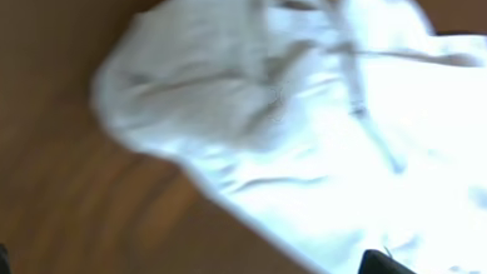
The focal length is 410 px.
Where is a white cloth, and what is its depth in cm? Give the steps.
Position in the image: (342, 120)
Endpoints: (303, 263), (446, 36)
Apparent size = sqrt((446 - 303)**2 + (263 - 36)**2) = 268 px
Real size ~ 14.4 cm
Distance from the camera = focal length * real size / apparent size = 410 * 14.4 / 268 = 22.0 cm
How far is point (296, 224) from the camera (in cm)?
21.3
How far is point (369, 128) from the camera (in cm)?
20.9
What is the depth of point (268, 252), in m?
0.22
